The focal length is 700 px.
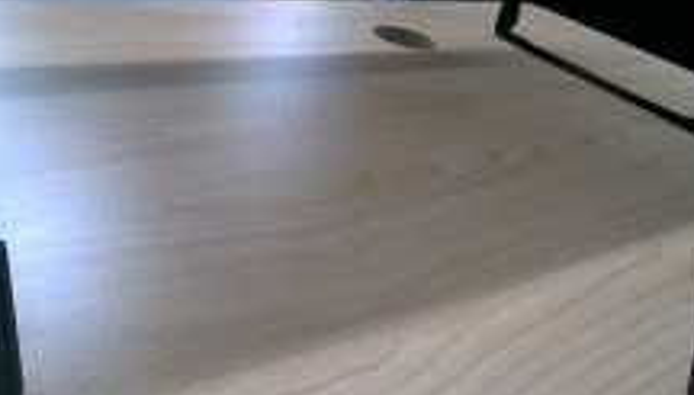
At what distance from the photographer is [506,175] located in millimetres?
343

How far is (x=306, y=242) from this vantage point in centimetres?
25.5

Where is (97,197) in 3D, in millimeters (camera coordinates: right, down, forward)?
(-92, 0, 251)

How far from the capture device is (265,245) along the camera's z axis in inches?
9.74

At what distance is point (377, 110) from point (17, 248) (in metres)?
0.212

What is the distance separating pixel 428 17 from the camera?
573 mm

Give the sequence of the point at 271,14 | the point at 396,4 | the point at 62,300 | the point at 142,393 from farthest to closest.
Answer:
the point at 396,4, the point at 271,14, the point at 62,300, the point at 142,393

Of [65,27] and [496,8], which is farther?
[496,8]

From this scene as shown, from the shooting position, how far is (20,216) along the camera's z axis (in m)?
0.231

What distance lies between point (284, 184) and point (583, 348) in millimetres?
129

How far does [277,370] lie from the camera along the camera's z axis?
0.196 m

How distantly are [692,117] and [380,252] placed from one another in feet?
1.046

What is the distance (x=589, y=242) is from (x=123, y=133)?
0.204 metres

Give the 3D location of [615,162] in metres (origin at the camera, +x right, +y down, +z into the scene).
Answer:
(0.142, -0.019, 0.386)

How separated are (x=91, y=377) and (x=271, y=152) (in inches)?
6.03

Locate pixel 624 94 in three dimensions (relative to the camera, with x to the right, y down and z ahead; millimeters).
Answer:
(187, -69, 492)

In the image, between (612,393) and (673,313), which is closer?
(612,393)

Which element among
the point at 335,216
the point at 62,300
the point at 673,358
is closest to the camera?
the point at 62,300

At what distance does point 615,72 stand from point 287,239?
37.9 cm

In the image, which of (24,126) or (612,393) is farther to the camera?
(24,126)

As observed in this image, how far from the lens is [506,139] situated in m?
0.381

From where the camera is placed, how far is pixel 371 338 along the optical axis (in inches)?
8.53

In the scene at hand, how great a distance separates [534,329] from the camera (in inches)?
9.46
